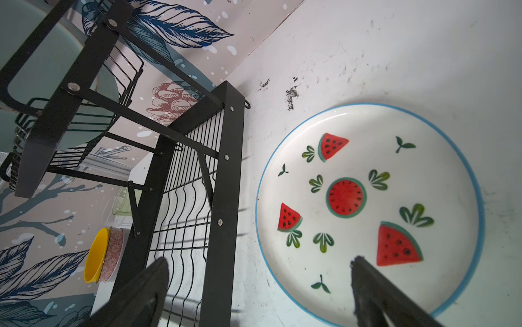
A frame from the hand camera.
Would lifting the rack @ 173,186 straight up in the picture leave it on the right side of the image?

no

If the robot turns its camera a little to the left, does the rack @ 173,186 move toward the middle of the view?

yes

